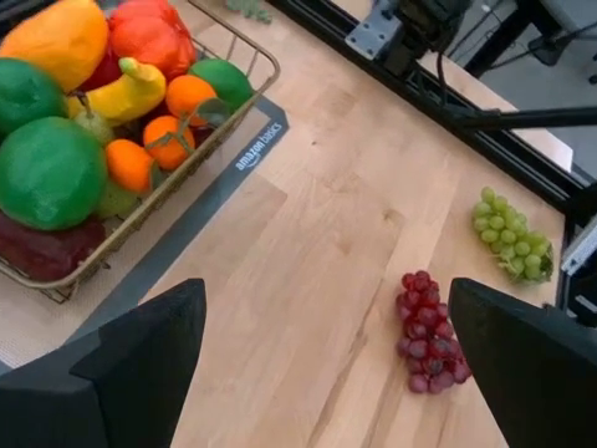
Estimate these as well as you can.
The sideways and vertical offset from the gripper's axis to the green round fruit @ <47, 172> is 0.16 m left and 0.00 m up.
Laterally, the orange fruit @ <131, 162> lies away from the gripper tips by 0.13 m left.
